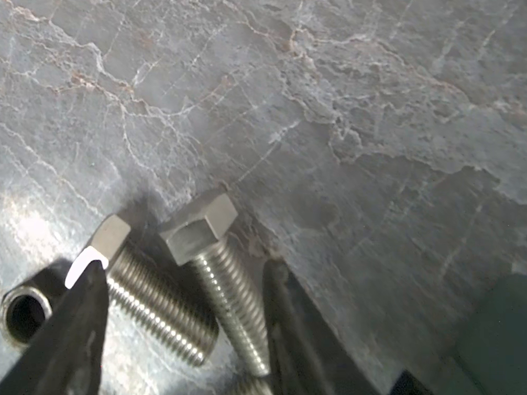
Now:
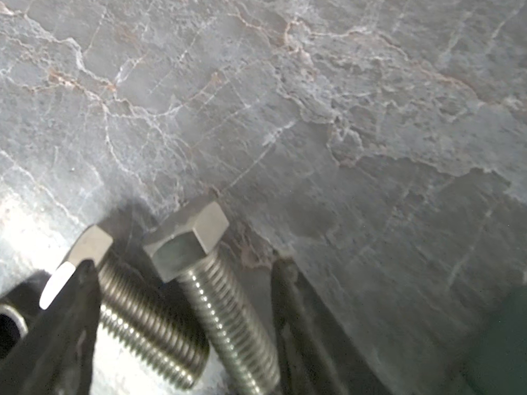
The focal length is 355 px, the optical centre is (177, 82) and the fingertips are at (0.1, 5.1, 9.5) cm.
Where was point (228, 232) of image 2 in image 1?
[236, 222]
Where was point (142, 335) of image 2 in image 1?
[157, 315]
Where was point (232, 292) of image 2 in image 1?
[240, 277]
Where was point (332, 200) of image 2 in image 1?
[333, 194]
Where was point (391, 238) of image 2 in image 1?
[387, 230]
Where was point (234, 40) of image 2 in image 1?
[243, 46]
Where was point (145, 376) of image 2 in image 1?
[159, 355]
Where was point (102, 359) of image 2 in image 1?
[118, 341]
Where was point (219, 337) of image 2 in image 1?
[227, 317]
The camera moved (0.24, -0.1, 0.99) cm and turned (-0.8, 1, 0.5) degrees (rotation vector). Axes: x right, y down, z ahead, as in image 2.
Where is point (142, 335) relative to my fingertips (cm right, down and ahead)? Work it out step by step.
Same point in image 1: (157, 315)
Lens distortion: small
Without the rotation = (157, 315) rotated by (0.8, -1, -0.5) degrees = (153, 308)
Parallax in y = 308 - 335 = -27 px
Pixels from centre = 308 - 82 = 226 px
Depth = (focal length * move down - pixels from centre * move ahead) / parallax = (355 * (-0.1) - 226 * 0.99) / (-27) = (-35.5 - 223.74) / (-27) = -259.24 / (-27) = 9.6 cm
Right of the camera ~ -1.0 cm
Down from the camera ~ 6.4 cm
From the fingertips = (right, down, depth) - fingertips = (-1.0, 6.4, 9.6) - (0.1, 5.1, 9.5) = (-1.1, 1.3, 0.1) cm
Between the fingers? maybe
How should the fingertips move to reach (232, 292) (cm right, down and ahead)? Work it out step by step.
Same point in image 1: (240, 277)
Lens distortion: small
Without the rotation = (240, 277) rotated by (0.8, -1, -0.5) degrees = (235, 270)
Parallax in y = 270 - 292 = -22 px
Pixels from centre = 270 - 82 = 188 px
Depth = (focal length * move down - pixels from centre * move ahead) / parallax = (355 * (-0.1) - 188 * 0.99) / (-22) = (-35.5 - 186.12) / (-22) = -221.62 / (-22) = 10.1 cm
Right of the camera ~ 1.6 cm
Down from the camera ~ 5.6 cm
From the fingertips = (right, down, depth) - fingertips = (1.6, 5.6, 10.1) - (0.1, 5.1, 9.5) = (1.5, 0.5, 0.6) cm
Between the fingers? yes
